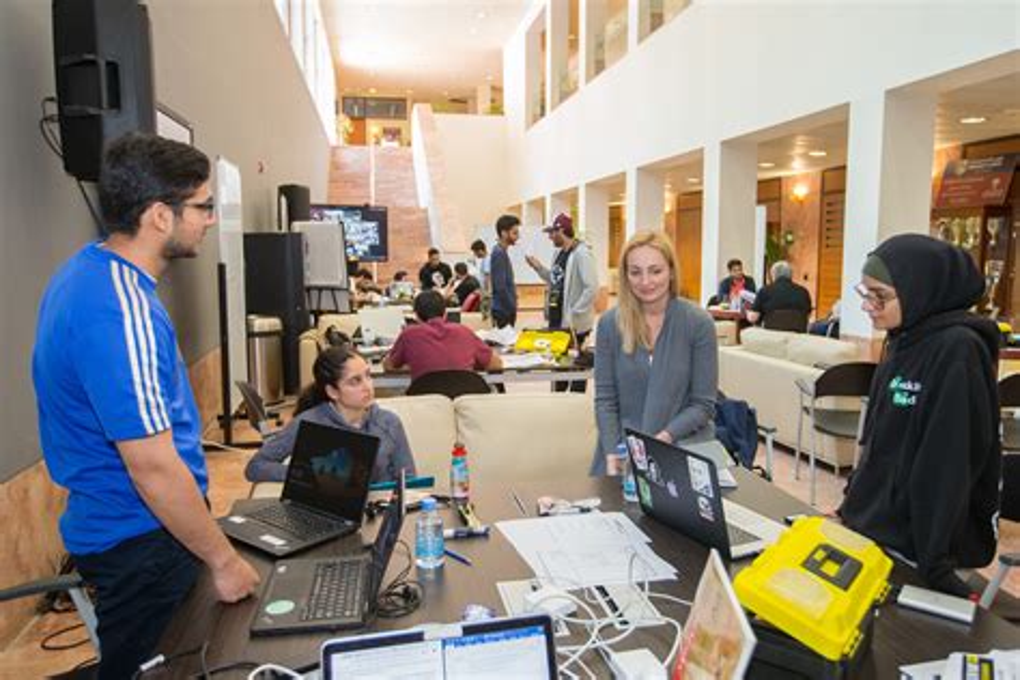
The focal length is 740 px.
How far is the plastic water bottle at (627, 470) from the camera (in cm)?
207.0
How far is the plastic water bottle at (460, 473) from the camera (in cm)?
210.2
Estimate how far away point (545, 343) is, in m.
5.289
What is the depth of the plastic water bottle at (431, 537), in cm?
168.1
